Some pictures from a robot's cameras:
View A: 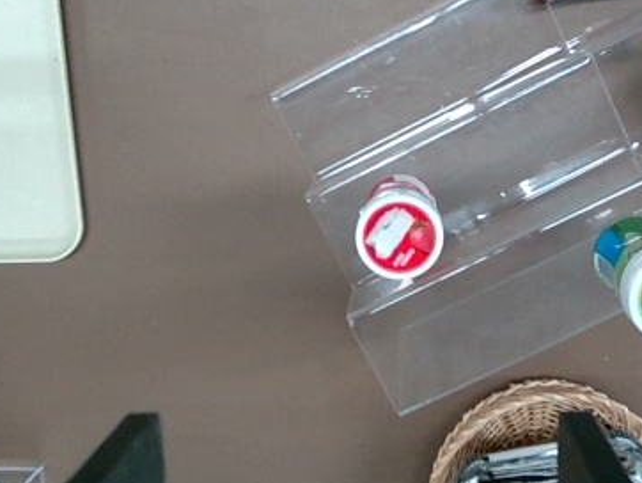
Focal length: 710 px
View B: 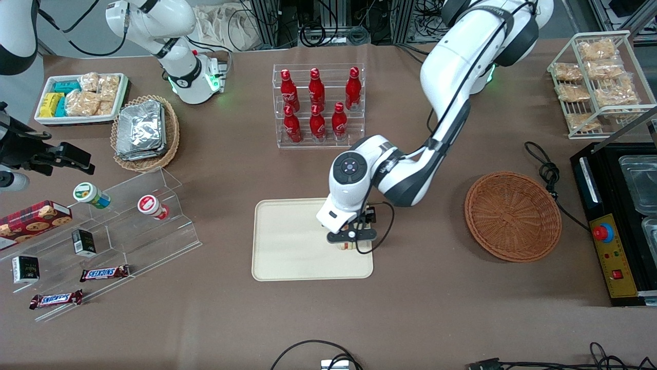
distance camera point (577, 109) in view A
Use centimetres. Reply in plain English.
Measured from the camera, point (577, 109) in view A is 52.9 cm away.
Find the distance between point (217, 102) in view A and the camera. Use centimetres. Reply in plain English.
The scene depth at point (217, 102) in view A is 56.8 cm.
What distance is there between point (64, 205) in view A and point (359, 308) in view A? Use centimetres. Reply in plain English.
From point (64, 205) in view A to point (359, 308) in view A it is 26.9 cm.
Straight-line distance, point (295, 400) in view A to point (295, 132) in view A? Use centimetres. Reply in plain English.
Measured point to point, point (295, 400) in view A and point (295, 132) in view A are 23.2 cm apart.
